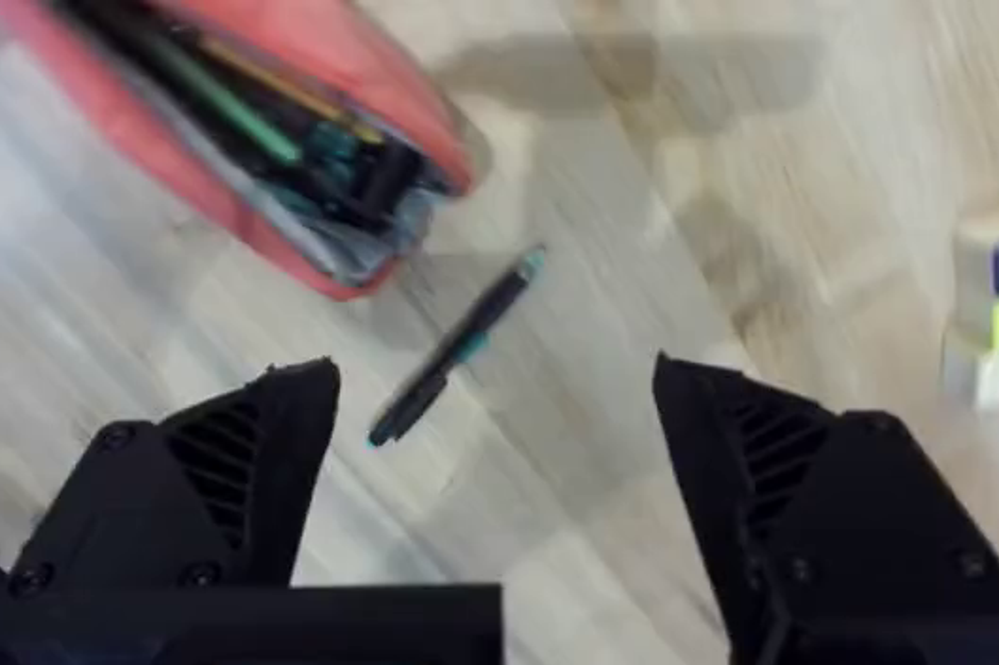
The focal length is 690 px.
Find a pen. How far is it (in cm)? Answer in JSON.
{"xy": [465, 339], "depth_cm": 36.2}
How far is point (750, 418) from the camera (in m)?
0.151
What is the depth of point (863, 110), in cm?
32.5
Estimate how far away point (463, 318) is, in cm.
36.4
